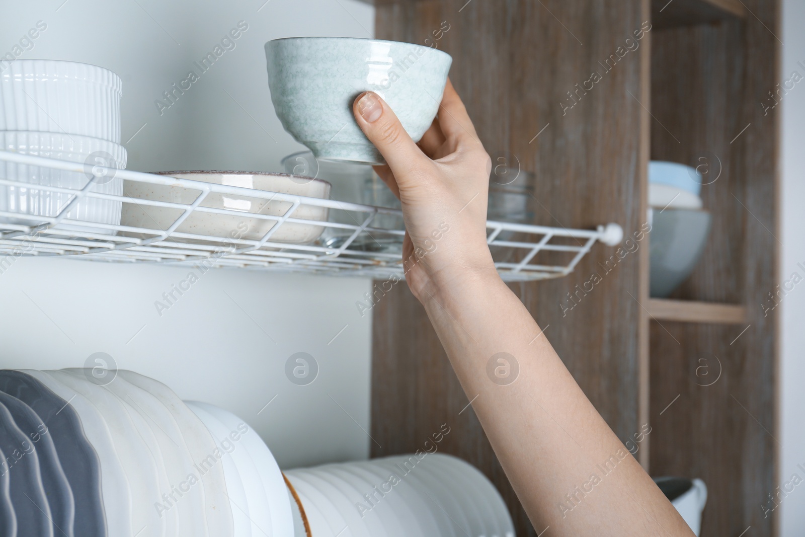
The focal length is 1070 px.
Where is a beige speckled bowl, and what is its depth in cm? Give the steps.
Location: (230, 204)
Edges: (124, 204), (327, 209)
Apparent size = √((327 - 124)² + (209 - 204)²) = 203 px
Actual size ≈ 15.6 cm
Depth = focal length · actual size / apparent size = 1070 · 15.6 / 203 = 82.2 cm
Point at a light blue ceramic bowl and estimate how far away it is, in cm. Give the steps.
Location: (341, 79)
Edges: (272, 93), (445, 84)
Apparent size = √((445 - 272)² + (93 - 84)²) = 173 px
Actual size ≈ 13.3 cm
Depth = focal length · actual size / apparent size = 1070 · 13.3 / 173 = 82.3 cm
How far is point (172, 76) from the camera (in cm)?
106.2
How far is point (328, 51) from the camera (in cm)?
81.3
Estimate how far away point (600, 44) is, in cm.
110.4
